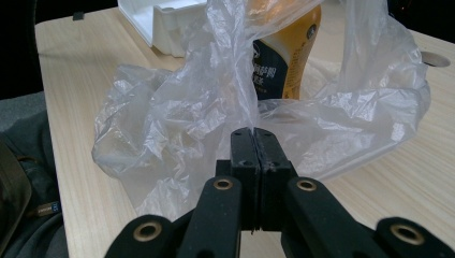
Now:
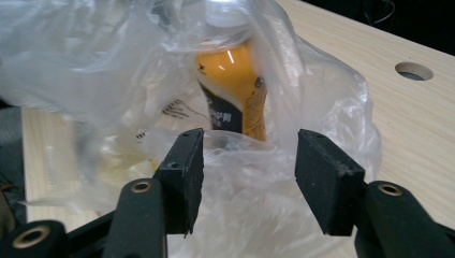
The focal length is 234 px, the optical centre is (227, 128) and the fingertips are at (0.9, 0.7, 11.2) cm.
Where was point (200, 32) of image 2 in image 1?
out of view
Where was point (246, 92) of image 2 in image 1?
[297, 43]
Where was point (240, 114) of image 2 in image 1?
[286, 69]
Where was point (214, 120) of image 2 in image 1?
[255, 78]
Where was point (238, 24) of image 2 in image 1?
out of view
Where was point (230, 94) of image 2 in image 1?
[282, 44]
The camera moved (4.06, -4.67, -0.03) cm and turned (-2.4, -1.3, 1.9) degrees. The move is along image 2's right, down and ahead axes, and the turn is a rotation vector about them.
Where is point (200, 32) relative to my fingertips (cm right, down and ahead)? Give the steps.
Same point in image 1: out of view, so can't triangulate
Depth ≈ 16.1 cm
Right of the camera = (x - centre x) * depth / focal length = (200 - 227) * 16.1 / 234 = -1.9 cm
Down from the camera = (y - centre y) * depth / focal length = (32 - 128) * 16.1 / 234 = -6.6 cm
From the fingertips = (right, down, depth) - fingertips = (-1.9, -6.6, 16.1) - (0.9, 0.7, 11.2) = (-2.8, -7.3, 4.9) cm
If I closed now, would that point be between the fingertips? no
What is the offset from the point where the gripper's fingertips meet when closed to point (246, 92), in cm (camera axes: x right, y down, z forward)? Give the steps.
Same point in image 1: (297, 43)
Lens distortion: small
Without the rotation = (297, 43) rotated by (2.4, 1.3, -1.9) degrees = (301, 29)
Shift in y = 29 - 92 = -63 px
Pixels from centre = 29 - 128 = -99 px
Depth = (focal length * move down - pixels from centre * move ahead) / shift = (234 * (-4.67) - (-99) * (-0.03)) / (-63) = (-1092.78 - 2.97) / (-63) = -1095.75 / (-63) = 17.4 cm
Right of the camera = (x - centre x) * depth / focal length = (246 - 227) * 17.4 / 234 = 1.4 cm
Down from the camera = (y - centre y) * depth / focal length = (92 - 128) * 17.4 / 234 = -2.7 cm
From the fingertips = (right, down, depth) - fingertips = (1.4, -2.7, 17.4) - (0.9, 0.7, 11.2) = (0.5, -3.4, 6.2) cm
If I closed now, would that point be between the fingertips? no
